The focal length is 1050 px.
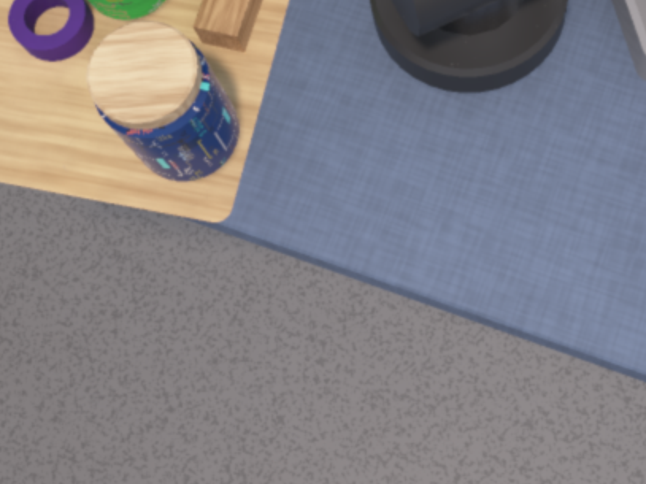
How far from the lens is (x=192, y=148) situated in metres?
0.680

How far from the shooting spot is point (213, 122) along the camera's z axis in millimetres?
677

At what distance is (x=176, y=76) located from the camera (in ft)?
2.086

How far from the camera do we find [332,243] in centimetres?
70.8

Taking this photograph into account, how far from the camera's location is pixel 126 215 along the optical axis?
5.624ft

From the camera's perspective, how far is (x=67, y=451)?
1.627 m

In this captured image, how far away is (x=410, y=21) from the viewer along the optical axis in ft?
2.117

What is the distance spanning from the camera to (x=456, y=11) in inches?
24.51
